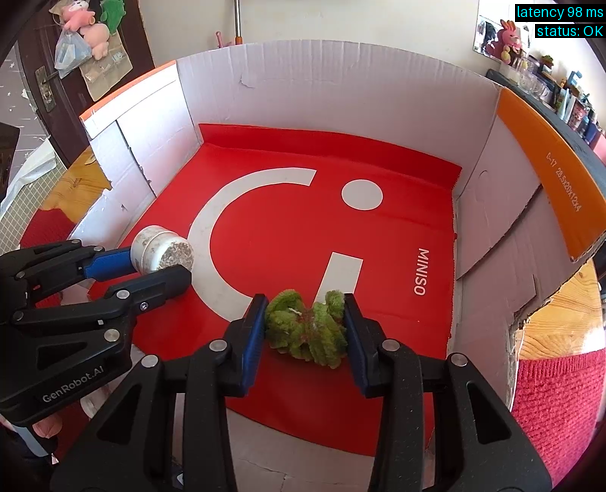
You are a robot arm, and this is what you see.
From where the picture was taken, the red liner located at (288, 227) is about 16.4 cm away.
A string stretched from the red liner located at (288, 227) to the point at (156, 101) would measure 17.3 cm.
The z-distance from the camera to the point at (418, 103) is 13.0 cm.
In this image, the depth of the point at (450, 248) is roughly 14.3 cm.
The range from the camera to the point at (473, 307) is 10.7 cm.
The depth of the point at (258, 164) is 20.5 cm.
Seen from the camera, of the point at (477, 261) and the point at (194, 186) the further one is the point at (194, 186).
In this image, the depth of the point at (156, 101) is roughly 15.6 cm.
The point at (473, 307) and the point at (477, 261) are 2.9 cm apart.
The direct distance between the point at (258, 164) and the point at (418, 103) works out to 14.6 cm.
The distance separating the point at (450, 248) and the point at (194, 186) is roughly 22.1 cm.
